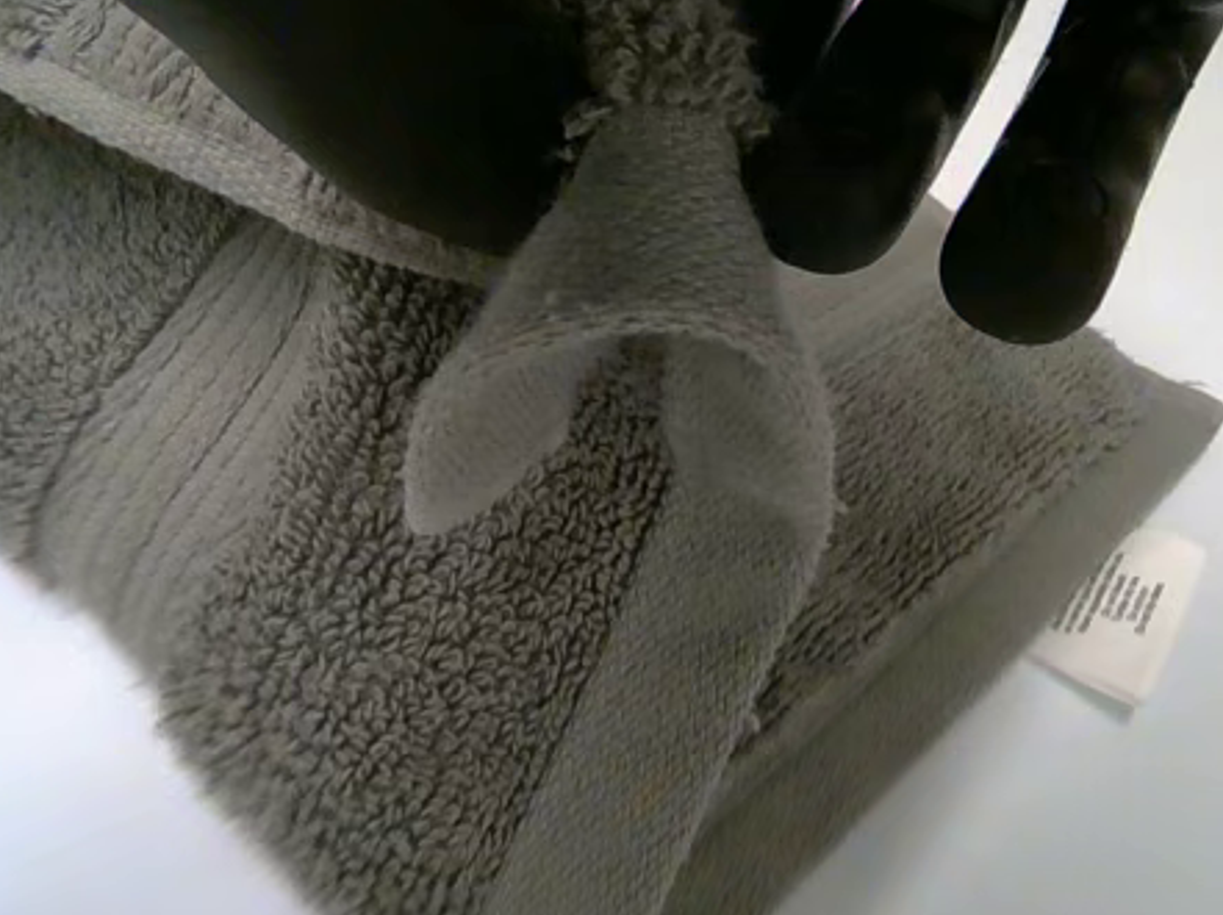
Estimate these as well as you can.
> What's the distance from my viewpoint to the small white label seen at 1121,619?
approximately 8.9in
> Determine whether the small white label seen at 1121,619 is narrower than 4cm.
yes
